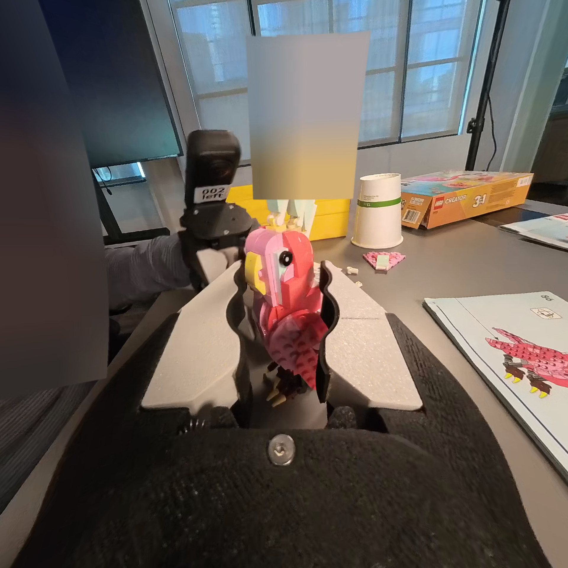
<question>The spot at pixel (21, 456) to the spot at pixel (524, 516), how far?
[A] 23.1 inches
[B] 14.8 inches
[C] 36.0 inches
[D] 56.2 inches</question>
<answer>B</answer>
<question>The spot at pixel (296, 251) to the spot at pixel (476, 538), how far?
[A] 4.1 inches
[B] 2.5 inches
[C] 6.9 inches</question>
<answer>A</answer>
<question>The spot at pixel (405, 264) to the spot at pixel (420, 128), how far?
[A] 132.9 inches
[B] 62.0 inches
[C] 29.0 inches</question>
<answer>A</answer>
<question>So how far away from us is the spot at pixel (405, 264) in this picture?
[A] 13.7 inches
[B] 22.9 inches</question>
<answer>A</answer>
